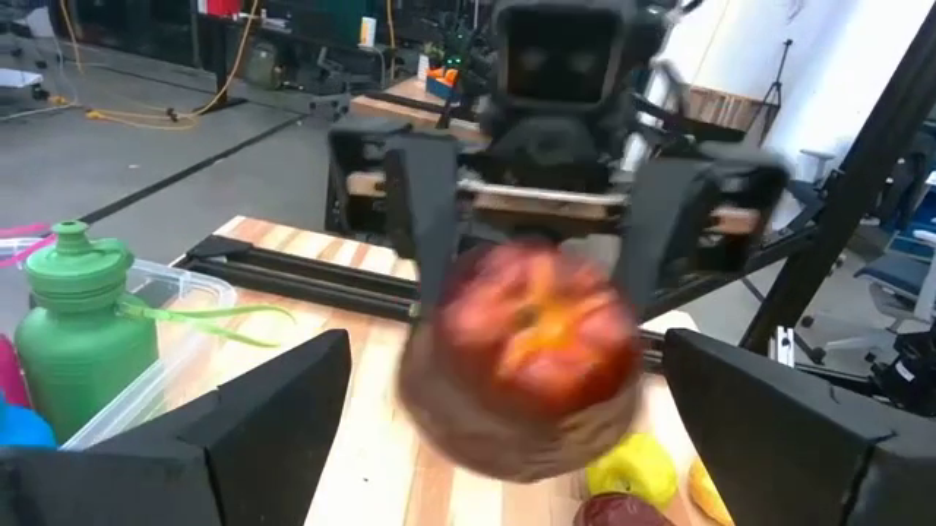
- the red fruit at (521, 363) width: 5.6 cm
